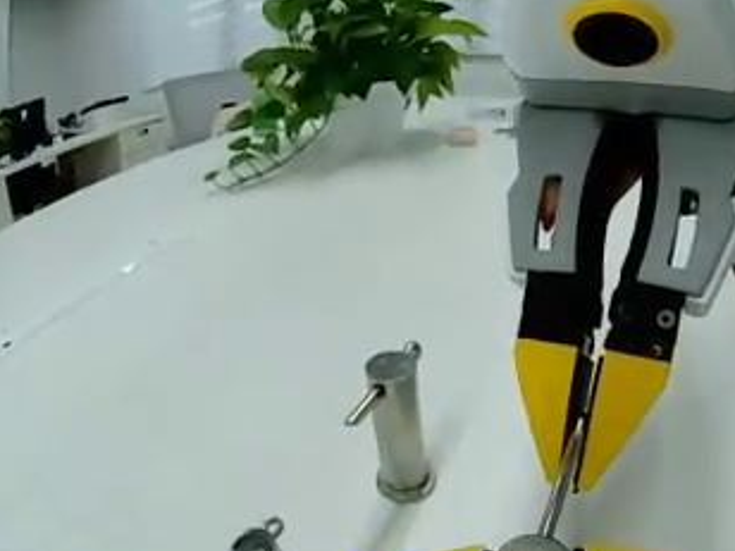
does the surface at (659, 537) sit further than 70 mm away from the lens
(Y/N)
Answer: Y
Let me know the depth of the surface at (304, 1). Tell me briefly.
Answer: Estimated at 777 mm.
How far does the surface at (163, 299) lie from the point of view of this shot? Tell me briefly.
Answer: 424 mm.
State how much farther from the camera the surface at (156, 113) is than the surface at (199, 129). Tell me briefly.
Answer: 1750 mm more distance.
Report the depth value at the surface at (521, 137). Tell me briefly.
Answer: Roughly 165 mm from the viewpoint.
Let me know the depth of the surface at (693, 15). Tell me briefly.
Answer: Estimated at 92 mm.
